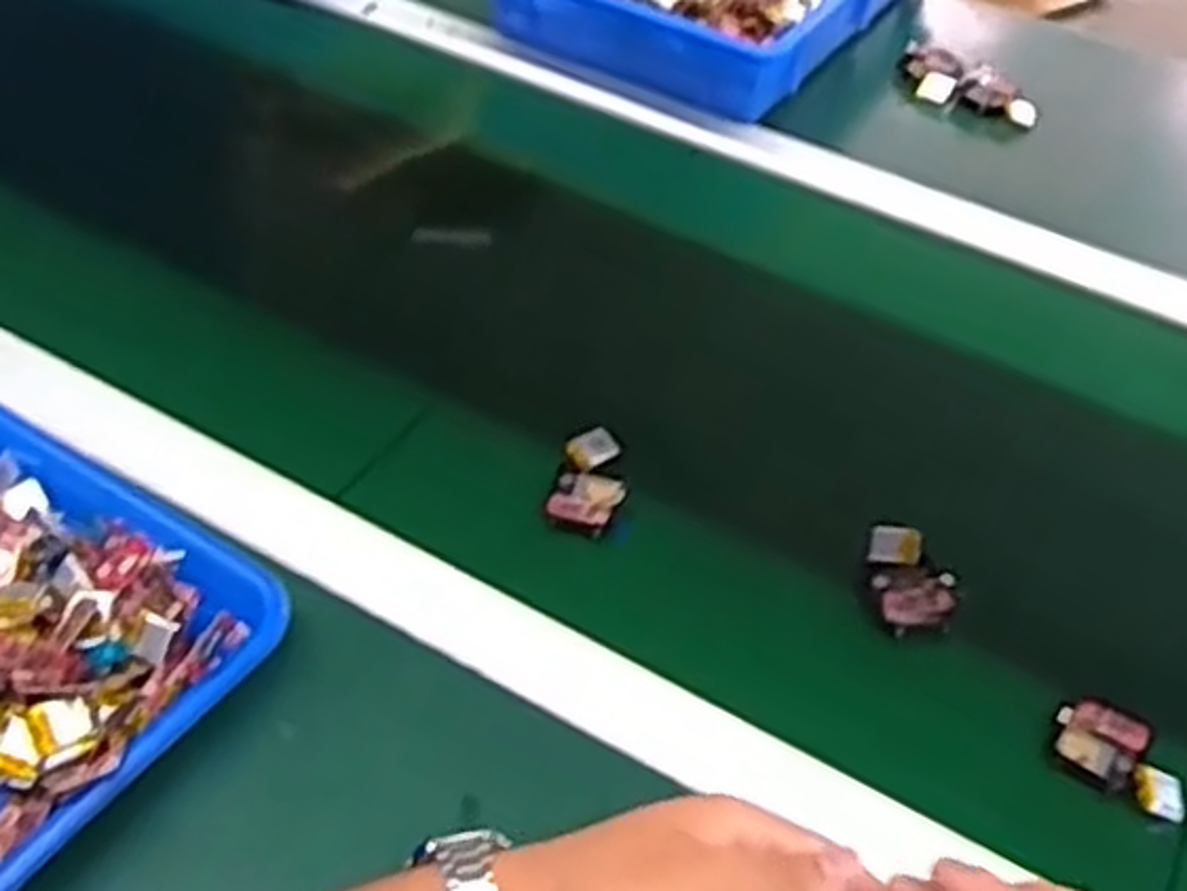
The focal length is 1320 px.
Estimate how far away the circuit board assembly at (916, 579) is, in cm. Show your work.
Edges: (901, 524), (901, 638)
Actual size ≈ 5.5 cm
Size in the image = 638 − 524 = 114 px
Distance from the camera = focal length × actual size ÷ size in the image = 1320 × 5.5 ÷ 114 = 63.7 cm
